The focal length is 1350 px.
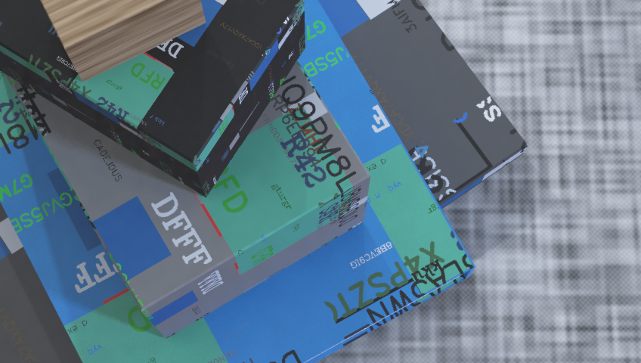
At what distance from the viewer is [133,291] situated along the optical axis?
0.463m

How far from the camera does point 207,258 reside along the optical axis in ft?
1.528

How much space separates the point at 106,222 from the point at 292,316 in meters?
0.104

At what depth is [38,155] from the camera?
0.556m

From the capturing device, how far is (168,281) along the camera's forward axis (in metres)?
0.464

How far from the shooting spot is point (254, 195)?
0.471m

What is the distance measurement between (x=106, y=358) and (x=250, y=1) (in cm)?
17.5

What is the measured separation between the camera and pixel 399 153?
55.6cm

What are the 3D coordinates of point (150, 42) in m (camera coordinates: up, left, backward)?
(0.044, 0.054, -0.426)

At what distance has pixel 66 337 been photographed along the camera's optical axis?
0.564 meters

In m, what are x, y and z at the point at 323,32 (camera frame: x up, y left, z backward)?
(0.063, -0.001, -0.569)

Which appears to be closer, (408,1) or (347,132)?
(347,132)

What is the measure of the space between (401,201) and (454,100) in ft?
0.204

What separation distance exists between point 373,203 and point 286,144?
86 mm

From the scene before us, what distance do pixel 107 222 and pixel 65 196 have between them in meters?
0.089

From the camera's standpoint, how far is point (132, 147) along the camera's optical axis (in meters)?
0.463

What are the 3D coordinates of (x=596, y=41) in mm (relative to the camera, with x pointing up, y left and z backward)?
(63, -125, -609)

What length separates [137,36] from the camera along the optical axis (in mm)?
417

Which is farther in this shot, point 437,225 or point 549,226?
point 549,226

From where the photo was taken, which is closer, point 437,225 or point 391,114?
point 437,225

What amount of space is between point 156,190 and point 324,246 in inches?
3.89
